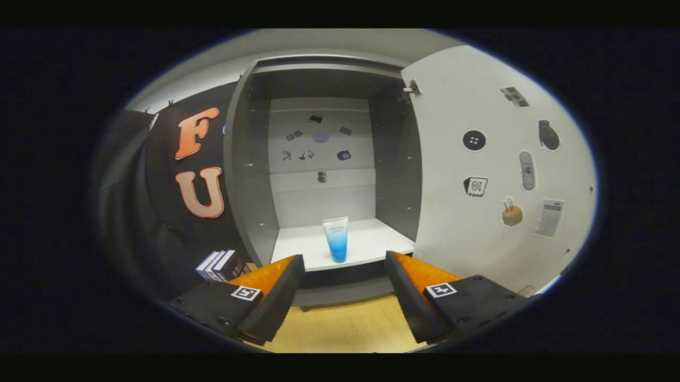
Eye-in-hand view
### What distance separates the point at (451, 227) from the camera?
28.6 centimetres

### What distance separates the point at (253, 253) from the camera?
26.7 centimetres

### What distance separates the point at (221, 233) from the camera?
69.0 centimetres

